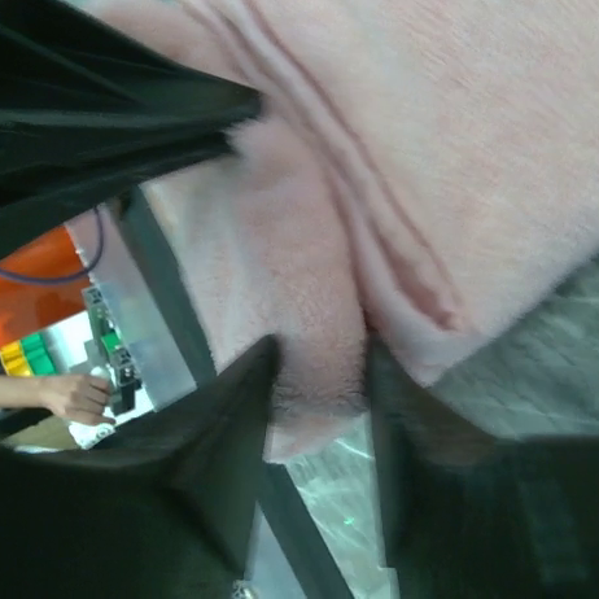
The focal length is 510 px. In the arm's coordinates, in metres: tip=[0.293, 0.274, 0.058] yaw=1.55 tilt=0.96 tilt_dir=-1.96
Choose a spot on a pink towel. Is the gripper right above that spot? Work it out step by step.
Pink towel: at (462, 135)
Going straight down, the gripper lands at: (320, 348)
Gap right in the picture ≈ 0.014 m
Gap up in the picture ≈ 0.059 m
Picture right, in the arm's axes = (cos(yaw), sin(yaw)) = (cos(1.55), sin(1.55)) = (0.021, 1.000)
Picture up, in the arm's axes = (-sin(yaw), cos(yaw)) = (-1.000, 0.021)
Move = gap right × picture right + gap up × picture up = 0.014 × (0.021, 1.000) + 0.059 × (-1.000, 0.021) = (-0.059, 0.015) m
New position = tip + move = (0.293, 0.274) + (-0.059, 0.015) = (0.234, 0.289) m
Distance to move = √((-0.059)² + 0.015²) = 0.061 m
Lined up (within 0.02 m)? 0.061 ≥ 0.02, so no
